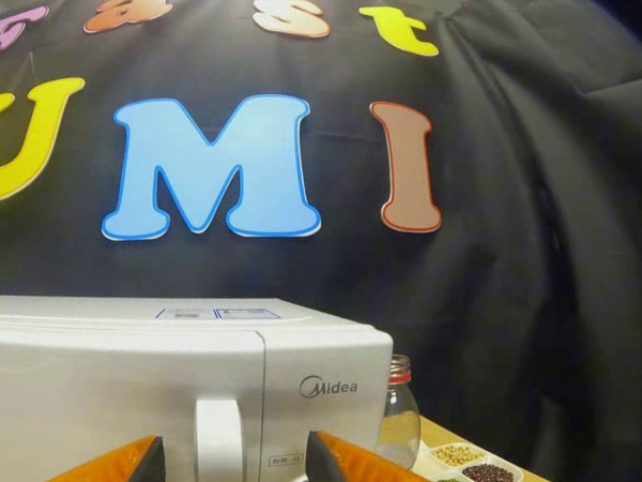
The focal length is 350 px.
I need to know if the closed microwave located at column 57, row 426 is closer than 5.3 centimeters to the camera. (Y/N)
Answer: N
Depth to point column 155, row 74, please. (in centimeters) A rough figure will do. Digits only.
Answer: 55
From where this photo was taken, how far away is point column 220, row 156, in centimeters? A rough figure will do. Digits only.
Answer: 54
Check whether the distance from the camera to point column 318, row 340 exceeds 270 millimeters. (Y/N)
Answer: N
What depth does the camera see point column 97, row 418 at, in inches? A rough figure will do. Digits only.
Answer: 5
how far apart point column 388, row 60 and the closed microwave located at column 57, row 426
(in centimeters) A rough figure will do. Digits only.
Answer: 90
